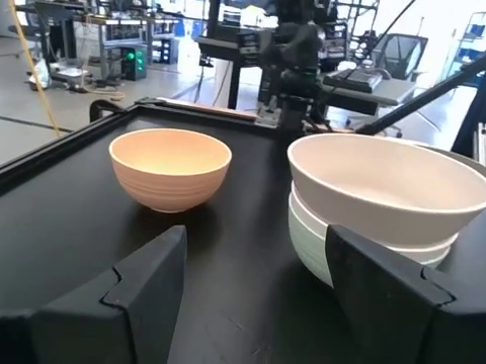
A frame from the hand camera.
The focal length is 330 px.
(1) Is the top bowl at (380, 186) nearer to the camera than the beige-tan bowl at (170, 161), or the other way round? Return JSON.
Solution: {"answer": "top bowl"}
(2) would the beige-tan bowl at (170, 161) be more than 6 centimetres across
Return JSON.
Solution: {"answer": true}
